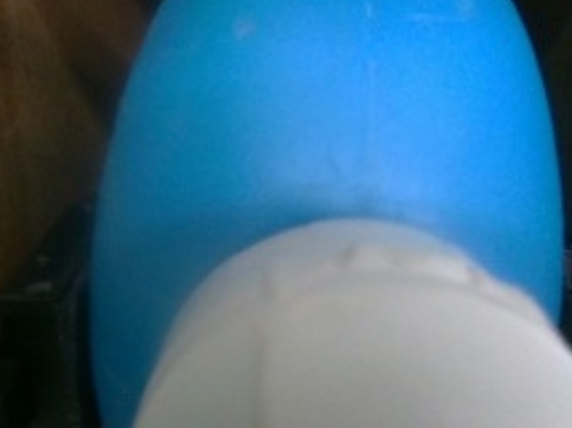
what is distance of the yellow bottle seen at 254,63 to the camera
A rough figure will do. No yellow bottle in view, so I can't say.
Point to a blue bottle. 341,102
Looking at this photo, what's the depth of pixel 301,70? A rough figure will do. 7 cm.
